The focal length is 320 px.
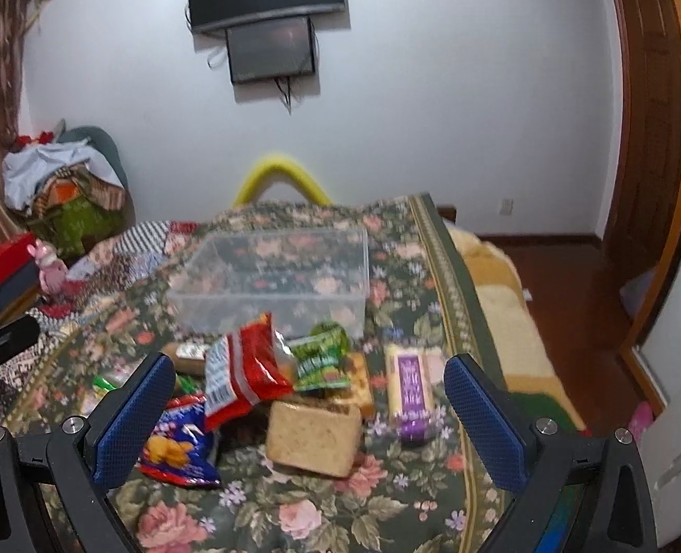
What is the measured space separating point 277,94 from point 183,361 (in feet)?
4.573

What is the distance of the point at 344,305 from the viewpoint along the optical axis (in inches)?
14.32

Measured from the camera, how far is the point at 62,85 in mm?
1127

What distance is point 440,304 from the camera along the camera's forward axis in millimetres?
426

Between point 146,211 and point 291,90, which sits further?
point 146,211

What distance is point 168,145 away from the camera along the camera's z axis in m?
1.431

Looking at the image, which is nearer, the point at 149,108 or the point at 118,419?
the point at 118,419

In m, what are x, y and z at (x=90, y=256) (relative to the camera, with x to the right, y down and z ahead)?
(-0.995, -0.074, 1.003)

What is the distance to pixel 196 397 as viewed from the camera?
10.96 inches

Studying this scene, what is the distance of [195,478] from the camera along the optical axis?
0.211 m

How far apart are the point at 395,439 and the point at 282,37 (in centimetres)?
150.2

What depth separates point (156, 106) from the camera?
1309 mm

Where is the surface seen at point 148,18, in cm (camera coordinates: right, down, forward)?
(-94.9, -134.4, 102.8)

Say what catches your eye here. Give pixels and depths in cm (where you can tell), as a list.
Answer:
- wooden floor (577,278): 148.9 cm
- blue packet (177,444): 22.1 cm
- tan bread block (313,438): 23.9 cm
- red packet (245,375): 25.8 cm
- clear plastic bin (276,278)
- purple bar (410,386): 29.6 cm

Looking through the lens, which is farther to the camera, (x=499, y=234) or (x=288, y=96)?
(x=499, y=234)

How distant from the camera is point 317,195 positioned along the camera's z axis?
1.598 metres

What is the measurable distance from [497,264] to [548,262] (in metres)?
1.509

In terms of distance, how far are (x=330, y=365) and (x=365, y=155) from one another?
141.2 centimetres
